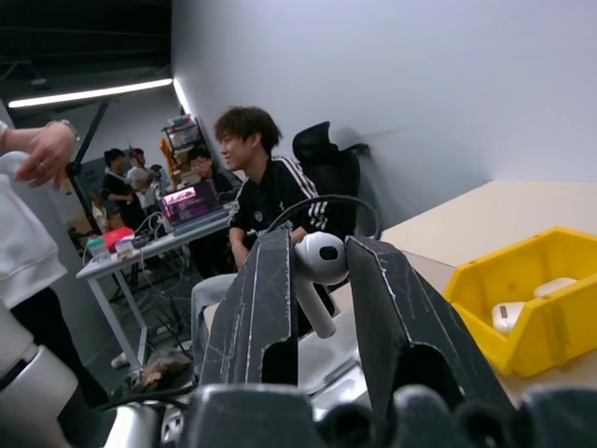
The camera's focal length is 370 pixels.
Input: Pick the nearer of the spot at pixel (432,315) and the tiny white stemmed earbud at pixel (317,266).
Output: the spot at pixel (432,315)
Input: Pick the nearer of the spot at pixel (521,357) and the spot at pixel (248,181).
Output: the spot at pixel (521,357)
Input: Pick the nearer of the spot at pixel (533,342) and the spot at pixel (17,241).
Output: the spot at pixel (533,342)
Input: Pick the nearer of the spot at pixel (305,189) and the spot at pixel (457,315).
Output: the spot at pixel (457,315)
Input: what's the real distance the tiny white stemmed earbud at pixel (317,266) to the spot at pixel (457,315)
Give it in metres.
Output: 0.042 metres
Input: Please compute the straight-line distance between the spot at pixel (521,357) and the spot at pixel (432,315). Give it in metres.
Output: 0.325 metres
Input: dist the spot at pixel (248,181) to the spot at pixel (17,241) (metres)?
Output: 0.743 metres
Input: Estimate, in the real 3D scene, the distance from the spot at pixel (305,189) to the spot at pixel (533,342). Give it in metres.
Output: 1.008 metres
